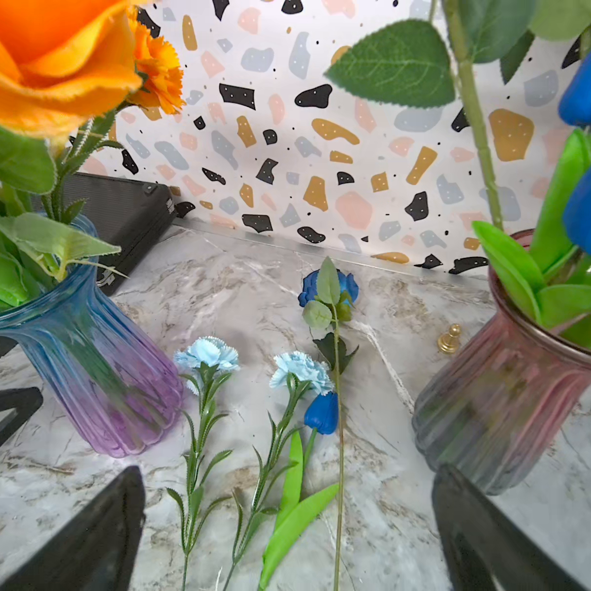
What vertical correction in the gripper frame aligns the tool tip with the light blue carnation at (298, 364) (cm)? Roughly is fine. 13 centimetres down
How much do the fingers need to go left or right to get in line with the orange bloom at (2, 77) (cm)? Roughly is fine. 7 centimetres to the left
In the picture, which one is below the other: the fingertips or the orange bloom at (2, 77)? the fingertips
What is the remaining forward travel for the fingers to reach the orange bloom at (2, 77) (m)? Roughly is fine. 0.03 metres
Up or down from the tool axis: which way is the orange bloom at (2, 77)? up
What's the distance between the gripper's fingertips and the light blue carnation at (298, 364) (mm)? 247 millimetres
